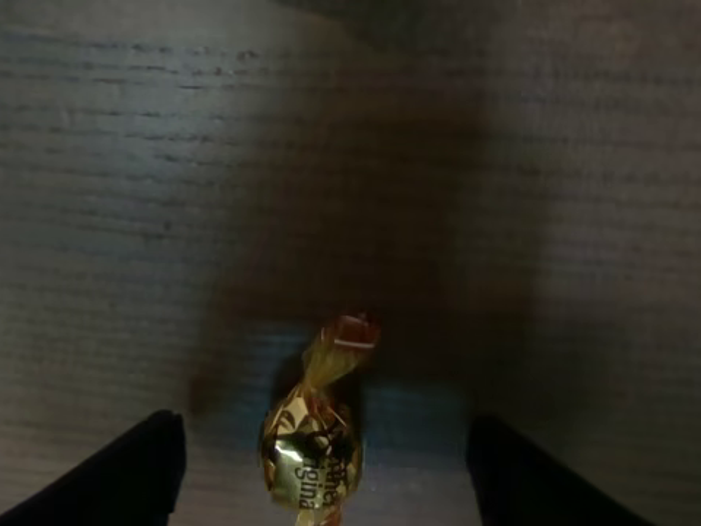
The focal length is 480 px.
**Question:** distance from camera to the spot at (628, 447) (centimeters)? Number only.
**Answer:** 10.0

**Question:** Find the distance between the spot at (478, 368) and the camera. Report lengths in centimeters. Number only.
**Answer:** 9.5

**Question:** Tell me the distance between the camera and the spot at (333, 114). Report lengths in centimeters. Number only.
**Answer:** 8.2

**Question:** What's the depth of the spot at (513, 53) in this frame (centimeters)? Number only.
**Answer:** 8.0

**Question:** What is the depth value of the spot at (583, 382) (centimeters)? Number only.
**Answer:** 9.6

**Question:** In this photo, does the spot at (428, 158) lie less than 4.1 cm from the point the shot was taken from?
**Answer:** Nope.

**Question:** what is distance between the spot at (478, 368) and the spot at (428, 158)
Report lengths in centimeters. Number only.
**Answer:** 4.2

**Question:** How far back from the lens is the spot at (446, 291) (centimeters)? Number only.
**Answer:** 9.0

